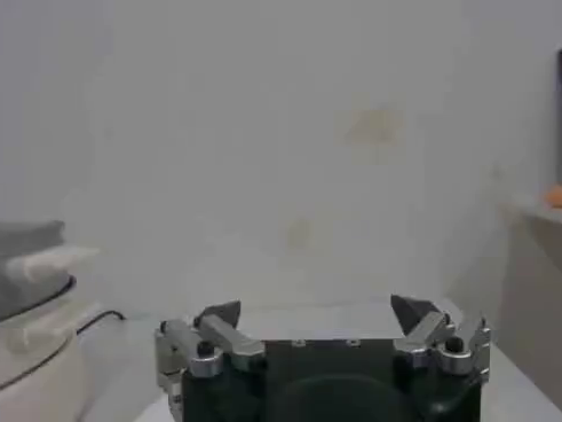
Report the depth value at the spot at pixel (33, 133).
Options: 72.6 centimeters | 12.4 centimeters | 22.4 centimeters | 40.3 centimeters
72.6 centimeters
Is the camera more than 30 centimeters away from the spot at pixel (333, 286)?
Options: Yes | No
Yes
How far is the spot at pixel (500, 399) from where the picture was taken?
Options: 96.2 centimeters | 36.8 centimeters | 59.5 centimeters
36.8 centimeters
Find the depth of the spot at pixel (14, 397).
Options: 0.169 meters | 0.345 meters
0.345 meters
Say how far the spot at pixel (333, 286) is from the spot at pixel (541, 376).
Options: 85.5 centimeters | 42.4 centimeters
42.4 centimeters
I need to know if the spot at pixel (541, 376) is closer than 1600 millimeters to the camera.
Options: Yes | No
Yes
